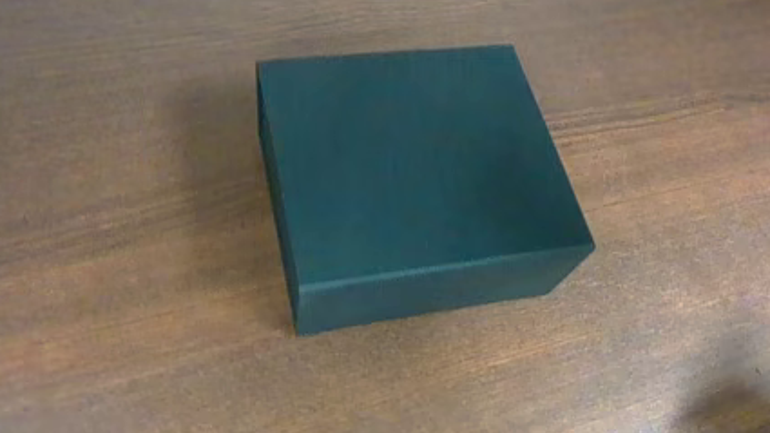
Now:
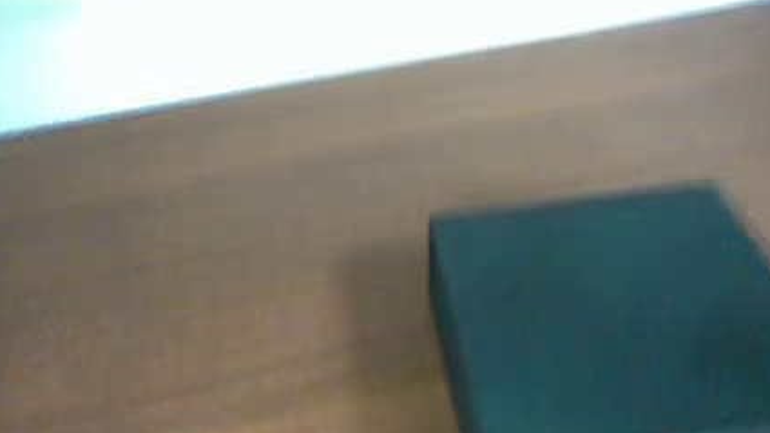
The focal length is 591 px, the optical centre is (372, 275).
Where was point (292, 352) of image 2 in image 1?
[125, 189]
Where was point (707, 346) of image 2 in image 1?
[481, 193]
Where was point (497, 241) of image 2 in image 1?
[319, 92]
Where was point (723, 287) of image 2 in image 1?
[503, 143]
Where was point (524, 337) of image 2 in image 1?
[336, 182]
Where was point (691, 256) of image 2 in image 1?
[482, 115]
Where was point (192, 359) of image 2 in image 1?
[20, 196]
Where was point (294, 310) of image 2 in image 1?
[125, 148]
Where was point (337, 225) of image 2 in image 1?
[168, 60]
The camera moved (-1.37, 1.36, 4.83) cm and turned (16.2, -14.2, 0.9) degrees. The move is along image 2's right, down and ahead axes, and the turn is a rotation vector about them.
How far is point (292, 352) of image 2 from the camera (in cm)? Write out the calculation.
Match in image 1: (125, 189)
Lens distortion: small
With the camera's turn undone = (125, 189) rotated by (-16.2, 14.2, -0.9) degrees = (285, 361)
Parallax in y = 361 - 352 = 9 px, too small to triangulate
Depth: about 43.8 cm
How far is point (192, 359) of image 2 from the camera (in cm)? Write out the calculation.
Match in image 1: (20, 196)
Lens distortion: small
With the camera's turn undone = (20, 196) rotated by (-16.2, 14.2, -0.9) degrees = (196, 368)
Parallax in y = 368 - 359 = 9 px, too small to triangulate
Depth: about 43.8 cm
